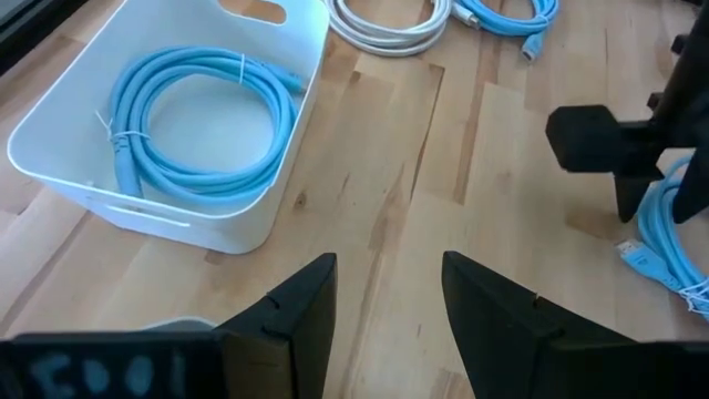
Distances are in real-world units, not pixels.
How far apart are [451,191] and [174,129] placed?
240 mm

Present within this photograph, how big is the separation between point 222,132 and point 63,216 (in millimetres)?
128

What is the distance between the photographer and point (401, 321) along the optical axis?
0.25 m

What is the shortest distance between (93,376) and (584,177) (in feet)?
1.27

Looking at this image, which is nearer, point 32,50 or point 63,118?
point 63,118

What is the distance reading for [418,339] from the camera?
247 mm

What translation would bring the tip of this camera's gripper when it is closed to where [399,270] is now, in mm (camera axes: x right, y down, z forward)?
(21, 31, 159)

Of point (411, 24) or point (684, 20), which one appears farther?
point (684, 20)

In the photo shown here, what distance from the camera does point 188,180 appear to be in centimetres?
25.0

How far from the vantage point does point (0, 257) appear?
9.31 inches

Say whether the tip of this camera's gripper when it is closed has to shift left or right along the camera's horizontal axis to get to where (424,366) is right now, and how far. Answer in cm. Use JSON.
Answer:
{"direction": "right", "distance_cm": 3.5}

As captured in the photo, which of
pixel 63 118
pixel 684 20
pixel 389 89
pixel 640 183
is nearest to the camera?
pixel 63 118

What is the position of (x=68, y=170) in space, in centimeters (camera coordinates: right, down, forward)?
(-18.7, -2.2, 22.9)

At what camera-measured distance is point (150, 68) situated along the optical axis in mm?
260

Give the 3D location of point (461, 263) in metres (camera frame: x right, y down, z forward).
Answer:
(0.027, 0.016, 0.095)

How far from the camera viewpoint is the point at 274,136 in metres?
0.29

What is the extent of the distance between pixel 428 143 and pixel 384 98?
6.4 cm

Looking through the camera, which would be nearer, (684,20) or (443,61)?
(443,61)

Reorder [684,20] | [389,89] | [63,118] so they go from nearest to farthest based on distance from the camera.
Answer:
[63,118] < [389,89] < [684,20]

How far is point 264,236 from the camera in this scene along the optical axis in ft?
0.84

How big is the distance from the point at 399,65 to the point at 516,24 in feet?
0.51

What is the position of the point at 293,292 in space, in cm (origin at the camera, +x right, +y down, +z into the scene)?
(-1.4, 1.9, 7.7)

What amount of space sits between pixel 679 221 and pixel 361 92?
0.30 metres

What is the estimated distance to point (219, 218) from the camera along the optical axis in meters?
0.18

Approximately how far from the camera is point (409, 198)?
0.30 metres

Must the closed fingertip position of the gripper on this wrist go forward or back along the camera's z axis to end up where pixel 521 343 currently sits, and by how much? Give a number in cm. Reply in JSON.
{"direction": "back", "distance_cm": 4.6}

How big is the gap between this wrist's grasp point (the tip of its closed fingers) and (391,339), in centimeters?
15.5
